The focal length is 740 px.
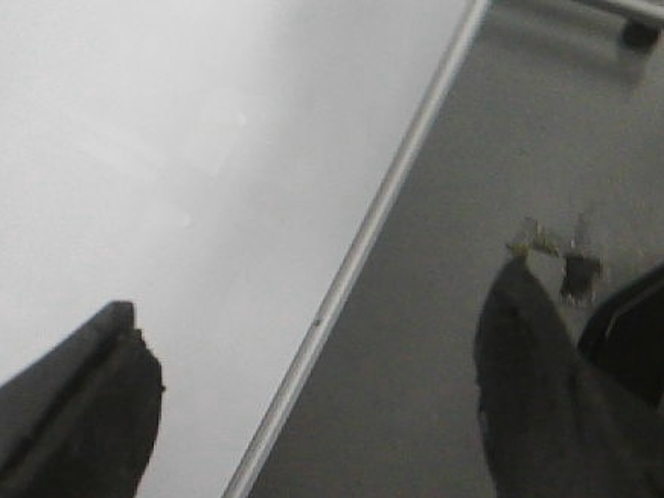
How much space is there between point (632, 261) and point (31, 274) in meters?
0.948

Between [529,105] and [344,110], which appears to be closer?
[344,110]

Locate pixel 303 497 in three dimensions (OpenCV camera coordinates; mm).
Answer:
(-40, 346, 1086)

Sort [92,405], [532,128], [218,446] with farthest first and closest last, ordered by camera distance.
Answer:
[532,128]
[218,446]
[92,405]

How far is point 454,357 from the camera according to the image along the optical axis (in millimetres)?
1105

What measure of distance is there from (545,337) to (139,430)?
0.061m

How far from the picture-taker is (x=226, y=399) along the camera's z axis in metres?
0.437

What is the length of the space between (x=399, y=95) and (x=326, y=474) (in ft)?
2.441

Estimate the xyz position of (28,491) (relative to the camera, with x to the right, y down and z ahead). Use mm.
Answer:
(-31, 25, 79)

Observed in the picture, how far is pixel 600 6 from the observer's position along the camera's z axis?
117.3 centimetres

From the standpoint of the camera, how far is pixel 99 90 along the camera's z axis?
13.40 inches

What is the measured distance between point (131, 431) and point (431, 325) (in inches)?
40.50

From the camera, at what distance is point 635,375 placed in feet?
2.994

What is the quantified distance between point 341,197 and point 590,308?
0.737 meters

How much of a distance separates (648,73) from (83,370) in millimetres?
1219

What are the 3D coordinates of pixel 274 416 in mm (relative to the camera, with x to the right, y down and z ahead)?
(-35, 101, 465)

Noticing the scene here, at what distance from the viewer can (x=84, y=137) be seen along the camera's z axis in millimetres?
342

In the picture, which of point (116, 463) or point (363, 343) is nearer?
point (116, 463)

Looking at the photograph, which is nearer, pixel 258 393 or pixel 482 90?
pixel 258 393

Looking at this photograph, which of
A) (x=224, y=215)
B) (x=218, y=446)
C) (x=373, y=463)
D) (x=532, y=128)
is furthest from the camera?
(x=532, y=128)

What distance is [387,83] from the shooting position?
46.5 cm

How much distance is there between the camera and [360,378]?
1.116 m

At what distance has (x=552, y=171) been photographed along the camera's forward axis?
115.1 centimetres
